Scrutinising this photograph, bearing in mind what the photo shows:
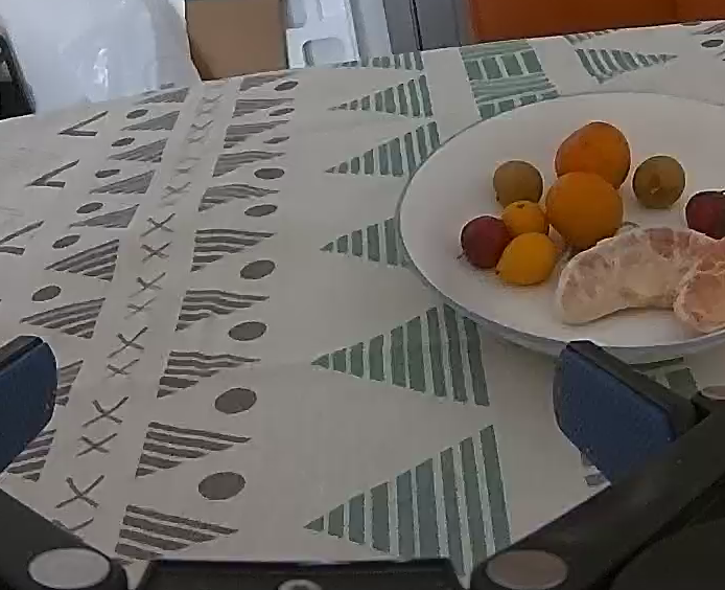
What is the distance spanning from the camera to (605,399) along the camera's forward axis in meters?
0.114

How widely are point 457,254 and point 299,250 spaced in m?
0.093

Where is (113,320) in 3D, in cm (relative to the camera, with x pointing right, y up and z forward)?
(-13.0, -1.6, 39.8)

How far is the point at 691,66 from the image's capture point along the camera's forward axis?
50.3cm

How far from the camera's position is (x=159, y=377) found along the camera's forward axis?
0.362 m

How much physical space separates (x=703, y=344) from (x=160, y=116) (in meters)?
0.460

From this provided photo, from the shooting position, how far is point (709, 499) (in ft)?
0.246

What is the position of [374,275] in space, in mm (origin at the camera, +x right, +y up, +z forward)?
(6, 10, 390)

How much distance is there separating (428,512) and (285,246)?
0.188m

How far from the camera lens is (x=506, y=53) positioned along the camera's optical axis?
0.573 metres

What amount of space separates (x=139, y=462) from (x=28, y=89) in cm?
190.8

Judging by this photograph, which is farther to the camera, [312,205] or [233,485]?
[312,205]

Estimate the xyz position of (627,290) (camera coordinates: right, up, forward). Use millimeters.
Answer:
(115, -1, 328)

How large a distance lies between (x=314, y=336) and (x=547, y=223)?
12.2cm

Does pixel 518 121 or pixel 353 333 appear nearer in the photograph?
pixel 353 333

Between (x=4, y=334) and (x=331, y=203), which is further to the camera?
(x=331, y=203)

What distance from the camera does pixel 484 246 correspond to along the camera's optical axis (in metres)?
0.364

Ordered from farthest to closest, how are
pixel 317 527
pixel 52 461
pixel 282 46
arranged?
pixel 282 46, pixel 52 461, pixel 317 527

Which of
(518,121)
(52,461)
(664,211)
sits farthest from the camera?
(518,121)

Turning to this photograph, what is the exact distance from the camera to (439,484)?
0.290m

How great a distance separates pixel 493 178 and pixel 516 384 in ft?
0.418

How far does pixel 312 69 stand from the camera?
0.610 meters

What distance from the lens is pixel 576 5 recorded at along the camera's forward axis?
0.748 metres
